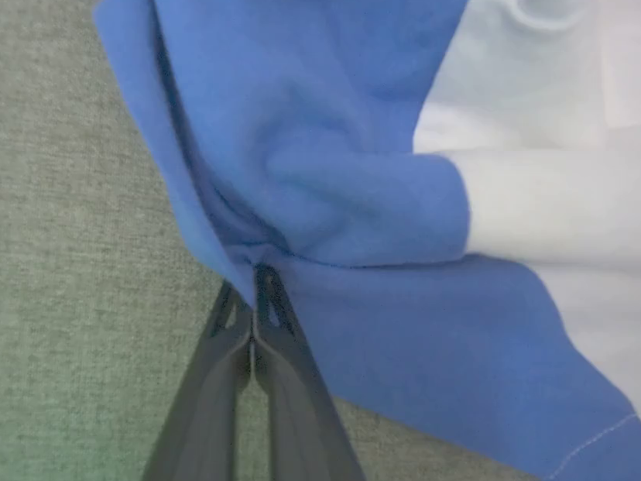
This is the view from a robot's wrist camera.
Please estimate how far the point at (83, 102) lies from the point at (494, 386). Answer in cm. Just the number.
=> 13.4
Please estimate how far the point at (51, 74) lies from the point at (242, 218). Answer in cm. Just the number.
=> 6.3
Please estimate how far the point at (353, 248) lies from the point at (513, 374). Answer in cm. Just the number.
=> 5.9
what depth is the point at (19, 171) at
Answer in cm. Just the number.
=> 8.3
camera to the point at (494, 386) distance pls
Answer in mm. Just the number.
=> 112
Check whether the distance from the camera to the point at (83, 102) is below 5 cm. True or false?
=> false
